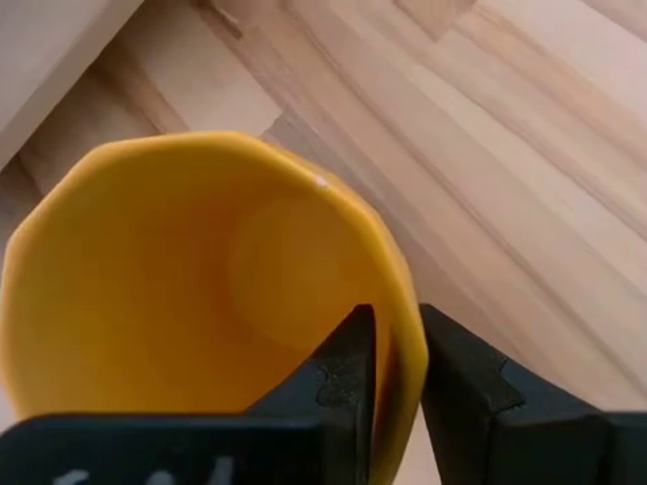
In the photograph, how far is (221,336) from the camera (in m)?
0.15

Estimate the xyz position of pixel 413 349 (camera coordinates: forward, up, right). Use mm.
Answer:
(78, -19, 16)

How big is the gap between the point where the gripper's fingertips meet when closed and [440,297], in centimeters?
7.1

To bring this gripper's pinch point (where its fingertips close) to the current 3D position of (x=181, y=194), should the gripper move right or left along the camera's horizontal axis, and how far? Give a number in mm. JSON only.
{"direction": "left", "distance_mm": 55}

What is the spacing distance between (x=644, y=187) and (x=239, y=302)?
15.2 cm

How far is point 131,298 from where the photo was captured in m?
0.13

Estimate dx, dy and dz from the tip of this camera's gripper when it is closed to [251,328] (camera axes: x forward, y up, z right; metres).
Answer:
(0.048, -0.011, -0.044)

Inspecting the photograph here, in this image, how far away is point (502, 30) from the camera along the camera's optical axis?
0.593 ft

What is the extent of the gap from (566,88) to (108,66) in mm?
245

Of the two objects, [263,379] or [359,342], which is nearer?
[359,342]

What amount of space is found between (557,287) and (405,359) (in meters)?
0.11

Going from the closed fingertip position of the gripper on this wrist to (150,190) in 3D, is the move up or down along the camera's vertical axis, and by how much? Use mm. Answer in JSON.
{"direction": "up", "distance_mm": 31}

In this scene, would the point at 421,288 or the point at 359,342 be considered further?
the point at 421,288

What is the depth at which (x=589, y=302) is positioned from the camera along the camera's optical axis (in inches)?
6.00

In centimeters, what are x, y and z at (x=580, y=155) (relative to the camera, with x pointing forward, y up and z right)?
(16.1, 3.3, 9.9)

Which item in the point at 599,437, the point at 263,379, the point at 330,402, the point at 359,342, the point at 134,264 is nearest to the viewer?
the point at 599,437

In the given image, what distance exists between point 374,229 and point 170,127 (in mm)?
192

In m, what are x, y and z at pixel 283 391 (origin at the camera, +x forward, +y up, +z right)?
(0.064, -0.022, -0.006)

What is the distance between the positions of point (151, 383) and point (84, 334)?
0.02 m

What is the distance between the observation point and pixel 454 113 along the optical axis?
183mm

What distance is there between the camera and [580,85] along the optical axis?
6.52 inches

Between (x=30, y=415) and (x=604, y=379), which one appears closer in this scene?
(x=30, y=415)

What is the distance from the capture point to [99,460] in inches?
1.47

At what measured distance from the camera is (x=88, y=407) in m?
0.11

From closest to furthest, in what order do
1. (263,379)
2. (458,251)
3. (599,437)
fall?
(599,437) < (263,379) < (458,251)

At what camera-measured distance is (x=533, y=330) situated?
0.16m

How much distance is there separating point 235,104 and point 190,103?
0.03m
